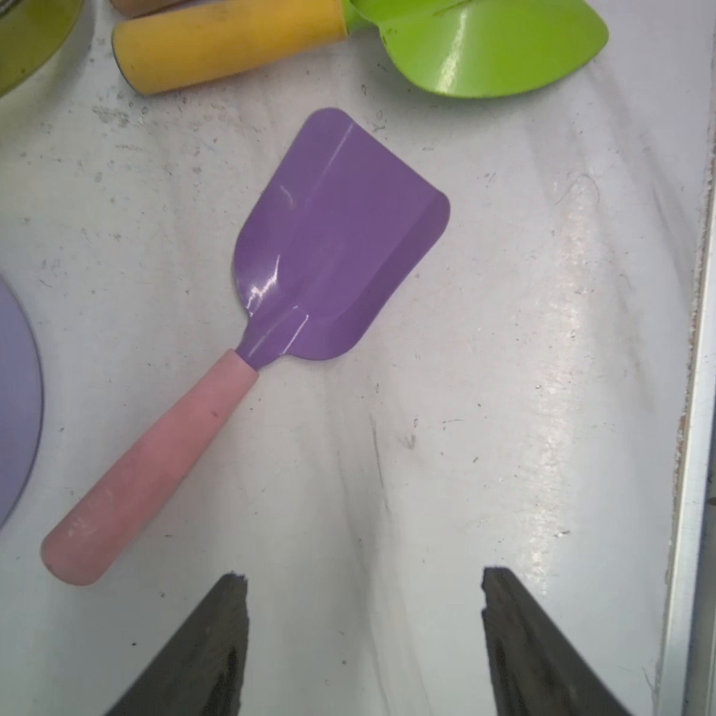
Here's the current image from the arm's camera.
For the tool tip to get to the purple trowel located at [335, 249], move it one centimetre to the left, five centimetres up and eleven centimetres forward.
